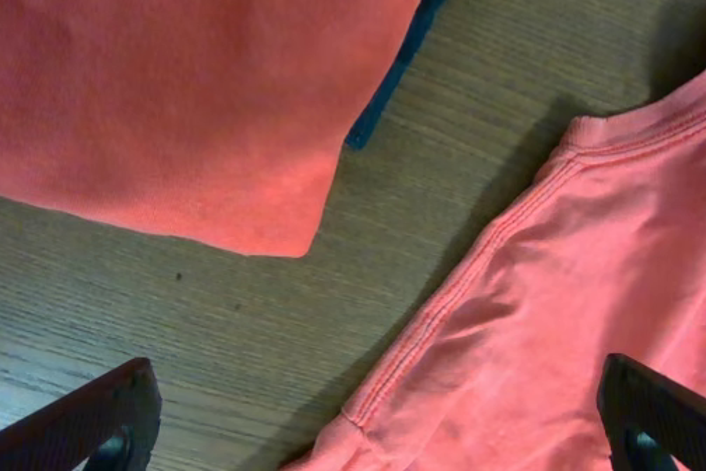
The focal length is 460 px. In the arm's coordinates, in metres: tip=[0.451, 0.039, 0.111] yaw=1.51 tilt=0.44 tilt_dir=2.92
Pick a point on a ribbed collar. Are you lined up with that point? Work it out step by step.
Ribbed collar: at (664, 104)
Spot straight below the gripper: (360, 285)
Gap right in the picture ≈ 0.145 m
Gap up in the picture ≈ 0.087 m
Picture right, in the arm's axes = (cos(yaw), sin(yaw)) = (cos(1.51), sin(1.51)) = (0.061, 0.998)
Picture up, in the arm's axes = (-sin(yaw), cos(yaw)) = (-0.998, 0.061)
Move = gap right · picture right + gap up · picture up = 0.145 · (0.061, 0.998) + 0.087 · (-0.998, 0.061) = (-0.078, 0.150) m
Goal = tip + move = (0.451, 0.039) + (-0.078, 0.150) = (0.373, 0.189) m
Distance to move = √((-0.078)² + 0.150²) = 0.169 m
Lined up (within 0.02 m)? 0.169 ≥ 0.02, so no
